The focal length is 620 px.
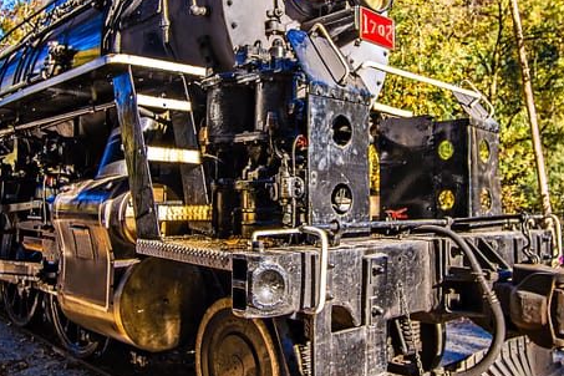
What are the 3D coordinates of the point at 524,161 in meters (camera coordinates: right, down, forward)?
(6.38, -0.73, 16.36)

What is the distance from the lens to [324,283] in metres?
2.73

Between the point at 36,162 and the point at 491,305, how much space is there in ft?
13.4

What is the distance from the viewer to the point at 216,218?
12.6ft

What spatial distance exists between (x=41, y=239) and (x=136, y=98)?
208 centimetres

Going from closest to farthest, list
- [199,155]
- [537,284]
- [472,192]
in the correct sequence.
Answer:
[537,284]
[199,155]
[472,192]

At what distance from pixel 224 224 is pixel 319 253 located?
1200mm

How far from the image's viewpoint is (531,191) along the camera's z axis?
24.6m

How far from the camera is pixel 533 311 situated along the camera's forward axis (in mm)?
3185

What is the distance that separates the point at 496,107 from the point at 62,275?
13531 mm

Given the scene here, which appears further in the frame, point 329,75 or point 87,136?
point 87,136

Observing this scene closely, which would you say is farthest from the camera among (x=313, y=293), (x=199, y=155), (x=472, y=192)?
(x=472, y=192)

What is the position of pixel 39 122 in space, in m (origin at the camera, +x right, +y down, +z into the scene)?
(-2.09, -0.57, 5.29)

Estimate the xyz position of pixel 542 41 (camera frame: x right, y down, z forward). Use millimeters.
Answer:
(6241, -3531, 14708)

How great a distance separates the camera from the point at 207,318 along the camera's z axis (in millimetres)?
3660

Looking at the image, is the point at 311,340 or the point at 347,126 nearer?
the point at 311,340

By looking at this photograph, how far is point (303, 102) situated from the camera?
127 inches

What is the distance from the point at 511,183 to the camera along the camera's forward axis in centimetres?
1804

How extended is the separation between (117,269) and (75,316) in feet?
2.31

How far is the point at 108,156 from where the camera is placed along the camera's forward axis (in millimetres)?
4399

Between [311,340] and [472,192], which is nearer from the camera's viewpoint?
[311,340]

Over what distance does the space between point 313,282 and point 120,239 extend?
156 cm

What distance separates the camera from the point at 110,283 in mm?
3895
